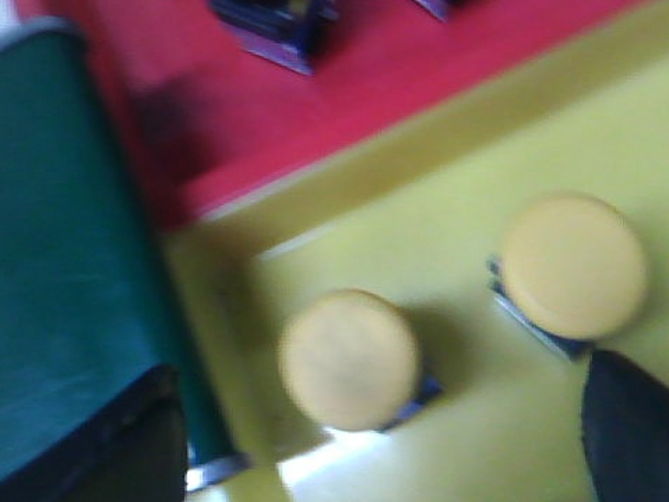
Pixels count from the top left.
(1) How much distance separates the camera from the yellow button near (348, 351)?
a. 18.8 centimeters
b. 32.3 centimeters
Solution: a. 18.8 centimeters
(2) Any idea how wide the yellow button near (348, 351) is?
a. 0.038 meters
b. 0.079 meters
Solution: a. 0.038 meters
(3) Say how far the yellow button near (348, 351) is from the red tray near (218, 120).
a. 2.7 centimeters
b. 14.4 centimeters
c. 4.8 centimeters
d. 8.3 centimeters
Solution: b. 14.4 centimeters
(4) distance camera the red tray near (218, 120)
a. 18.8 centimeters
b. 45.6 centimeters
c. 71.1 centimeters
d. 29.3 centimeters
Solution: d. 29.3 centimeters
